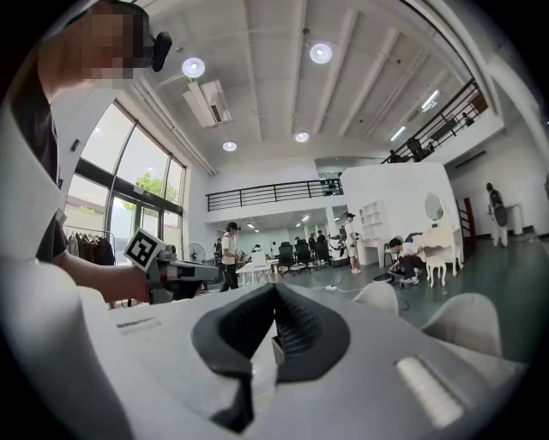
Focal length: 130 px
Q1. Seen from the camera, which is farther off, point (197, 193) or point (339, 130)? Tell me briefly.
A1. That would be point (339, 130).

Q2. Tell me the distance from the viewpoint to point (291, 275). (in feet) Tell me briefly.
A2. Approximately 13.6ft.

Q3. Determine whether point (306, 144) or point (186, 197) is closer to the camera. Tell me briefly.
A3. That's point (186, 197).

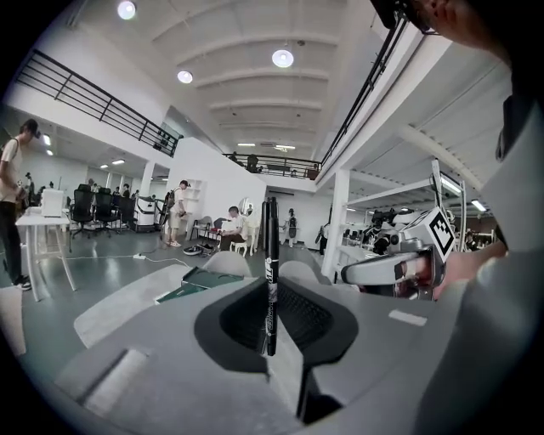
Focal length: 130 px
Q4. Seen from the camera, which is farther off, point (294, 155) or point (307, 137)? Tell me briefly.
A4. That would be point (294, 155).

Q5. Tell me the distance from the viewpoint to point (307, 175). (in feet) Tell me briefly.
A5. Approximately 17.5ft.

Q6. Determine whether point (371, 162) or point (280, 106) is closer to the camera. Tell me briefly.
A6. That's point (371, 162).

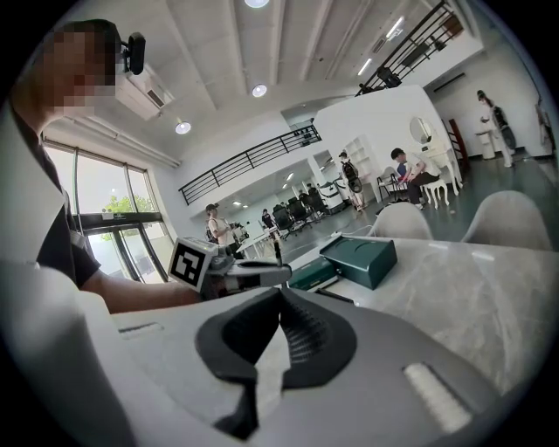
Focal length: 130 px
Q7. Seen from the camera, which is farther off, point (279, 198) or point (322, 198)? Tell me briefly.
A7. That would be point (279, 198).

Q8. Tell me the distance from the viewpoint to point (227, 130). (in feet) Tell me briefly.
A8. Approximately 14.8ft.

Q9. Determine whether point (247, 101) or point (396, 199) is closer to the camera. Tell me briefly.
A9. That's point (396, 199).

